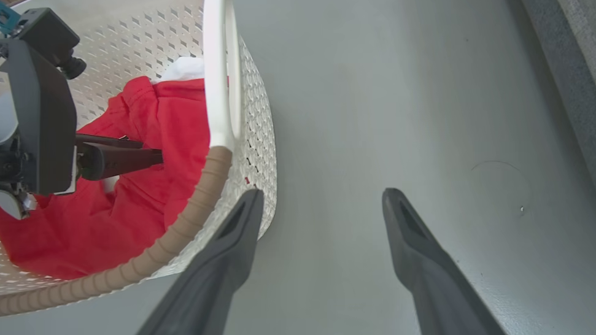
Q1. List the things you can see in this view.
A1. A perforated basket, red cloth, some white fabric, a black robot gripper, two dark gripper fingers at the bottom edge and a grey surface are in view.

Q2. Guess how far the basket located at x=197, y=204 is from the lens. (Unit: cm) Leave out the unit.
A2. 14.0

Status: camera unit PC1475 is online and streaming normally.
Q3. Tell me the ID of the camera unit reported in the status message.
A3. The camera unit's ID is PC1475.

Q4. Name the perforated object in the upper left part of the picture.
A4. a white laundry basket

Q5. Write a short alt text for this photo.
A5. A robot gripper reaches over red fabric in a pale basket, beside a plain grey surface.

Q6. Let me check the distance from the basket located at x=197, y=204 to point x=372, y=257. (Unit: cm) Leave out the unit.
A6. 16.4

